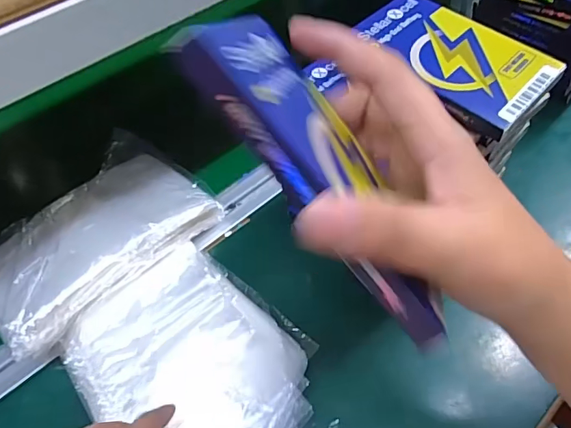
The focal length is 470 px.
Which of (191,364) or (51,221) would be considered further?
(51,221)

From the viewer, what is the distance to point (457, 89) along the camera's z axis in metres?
0.287

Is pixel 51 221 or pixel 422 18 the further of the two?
pixel 51 221

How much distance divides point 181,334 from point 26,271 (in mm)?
134

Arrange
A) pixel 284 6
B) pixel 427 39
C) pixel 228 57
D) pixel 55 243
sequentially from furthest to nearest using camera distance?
pixel 284 6 > pixel 55 243 > pixel 427 39 > pixel 228 57

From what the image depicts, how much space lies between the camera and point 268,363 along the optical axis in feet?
1.157

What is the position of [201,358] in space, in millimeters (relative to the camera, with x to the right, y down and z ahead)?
(-59, 106, 359)

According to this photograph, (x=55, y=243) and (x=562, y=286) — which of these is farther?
(x=55, y=243)

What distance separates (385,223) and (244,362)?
0.247 m

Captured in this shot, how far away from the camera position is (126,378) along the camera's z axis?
0.351m

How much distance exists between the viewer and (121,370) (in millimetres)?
355

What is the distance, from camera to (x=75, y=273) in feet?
1.289

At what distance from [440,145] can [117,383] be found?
28.8cm

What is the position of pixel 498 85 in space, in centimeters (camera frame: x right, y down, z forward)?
(13.6, -8.2, 28.3)

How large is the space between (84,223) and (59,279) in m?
0.055

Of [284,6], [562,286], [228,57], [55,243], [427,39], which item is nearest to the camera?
[228,57]

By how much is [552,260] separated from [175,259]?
317mm

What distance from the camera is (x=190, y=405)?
33.9cm

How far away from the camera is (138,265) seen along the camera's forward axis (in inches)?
16.15

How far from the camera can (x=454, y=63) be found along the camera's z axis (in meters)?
0.298

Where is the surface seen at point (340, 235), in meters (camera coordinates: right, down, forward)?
(0.018, 0.007, 0.144)

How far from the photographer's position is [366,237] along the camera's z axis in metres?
0.144

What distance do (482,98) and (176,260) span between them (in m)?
0.278
